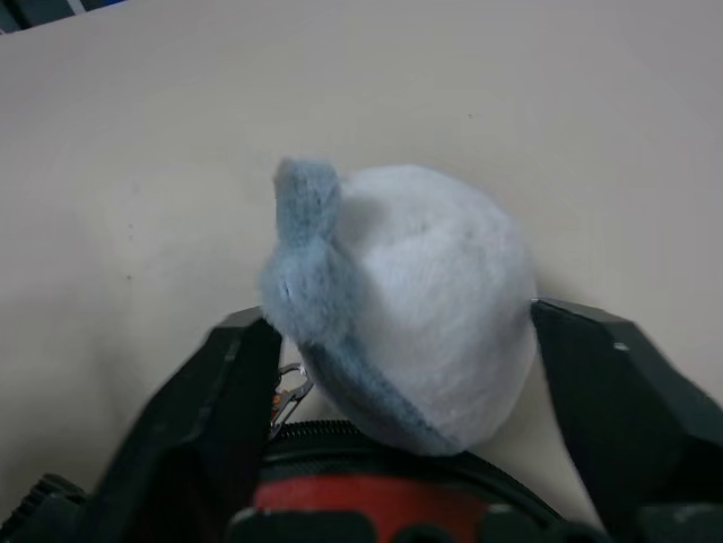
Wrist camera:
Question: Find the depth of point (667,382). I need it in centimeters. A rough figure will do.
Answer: About 7 cm from the camera.

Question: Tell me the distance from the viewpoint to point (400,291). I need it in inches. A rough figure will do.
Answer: It's roughly 3 in from the lens.

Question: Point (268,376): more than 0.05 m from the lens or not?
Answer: Yes.

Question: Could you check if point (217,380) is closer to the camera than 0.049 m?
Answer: No.

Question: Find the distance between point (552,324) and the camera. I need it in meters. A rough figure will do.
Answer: The camera is 0.09 m from point (552,324).

